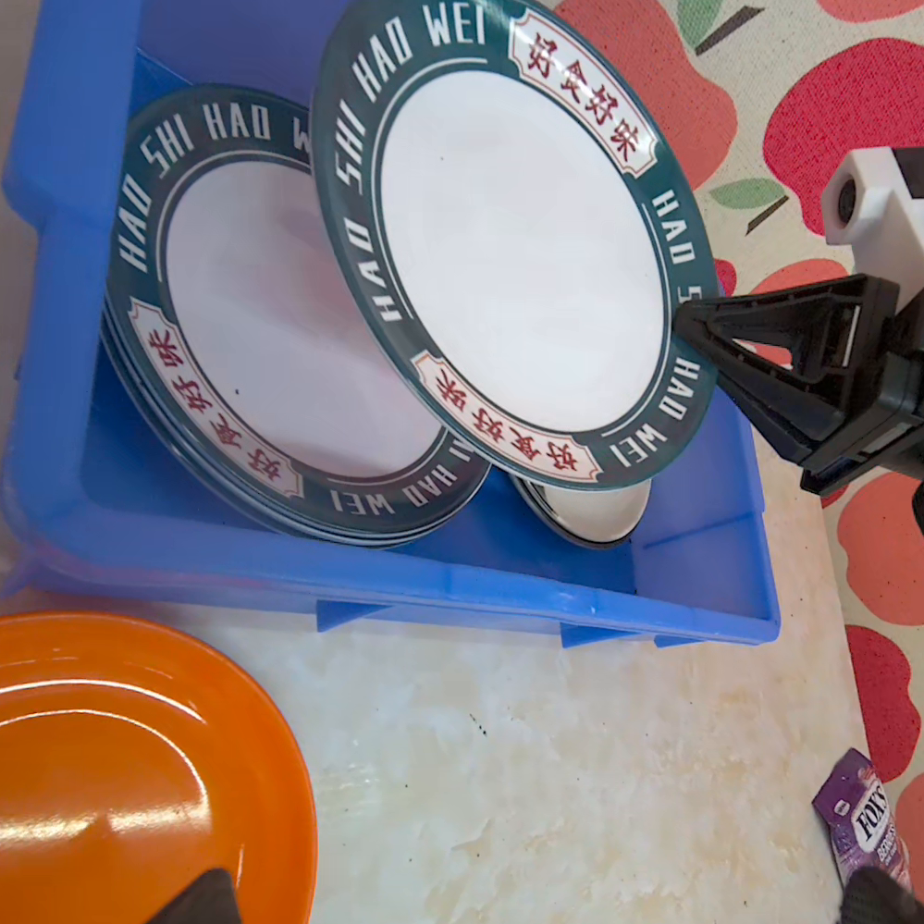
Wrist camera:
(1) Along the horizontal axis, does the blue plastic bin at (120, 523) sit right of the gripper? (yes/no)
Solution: no
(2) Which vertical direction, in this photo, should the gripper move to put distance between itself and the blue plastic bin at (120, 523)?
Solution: down
